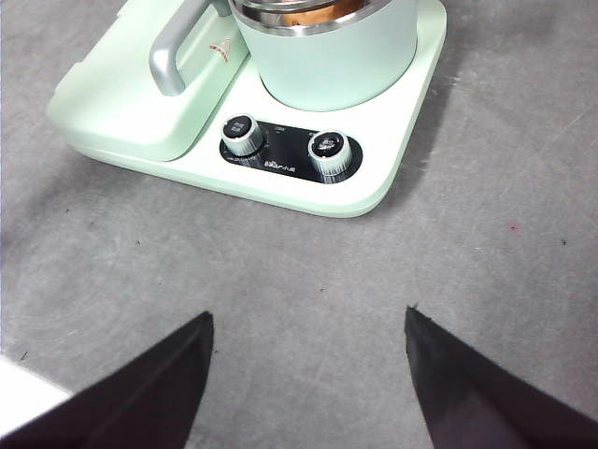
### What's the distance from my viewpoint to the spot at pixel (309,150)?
Estimated at 13.2 inches.

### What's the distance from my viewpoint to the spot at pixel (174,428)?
Estimated at 3.8 inches.

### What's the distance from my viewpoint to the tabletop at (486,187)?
Estimated at 14.4 inches.

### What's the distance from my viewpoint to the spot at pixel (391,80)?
Estimated at 14.5 inches.

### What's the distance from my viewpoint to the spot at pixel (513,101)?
Estimated at 15.9 inches.

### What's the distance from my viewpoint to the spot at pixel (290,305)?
Estimated at 14.0 inches.

